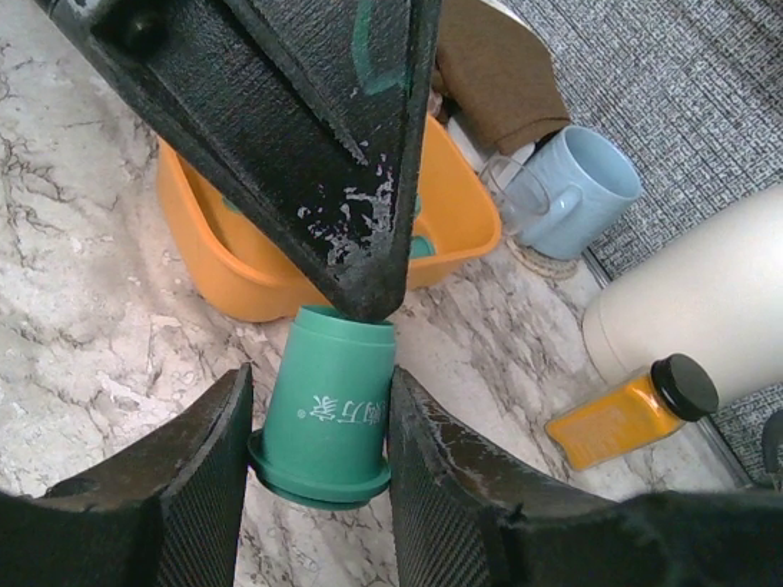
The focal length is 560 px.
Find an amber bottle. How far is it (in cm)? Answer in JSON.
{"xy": [626, 410], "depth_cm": 37.1}
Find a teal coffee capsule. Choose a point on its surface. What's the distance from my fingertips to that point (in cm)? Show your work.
Where the fingertips would meet: pixel (306, 387), depth ≈ 14.9 cm
Teal coffee capsule: pixel (328, 403), depth ≈ 12.4 cm
Ahead = object depth − fingertip depth = 12.4 − 14.9 = -2.5 cm
Right of the fingertips ≈ 0.6 cm
Down from the fingertips ≈ 0.0 cm
Total distance = √(ahead² + right² + down²) = √((-2.5)² + 0.6² + 0.0²) = 2.6 cm
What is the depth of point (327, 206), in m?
0.11
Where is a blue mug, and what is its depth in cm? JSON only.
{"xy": [568, 195], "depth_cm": 46.3}
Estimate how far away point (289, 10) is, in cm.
9.9
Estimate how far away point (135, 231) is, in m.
0.36
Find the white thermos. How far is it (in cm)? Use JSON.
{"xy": [712, 302], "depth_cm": 40.9}
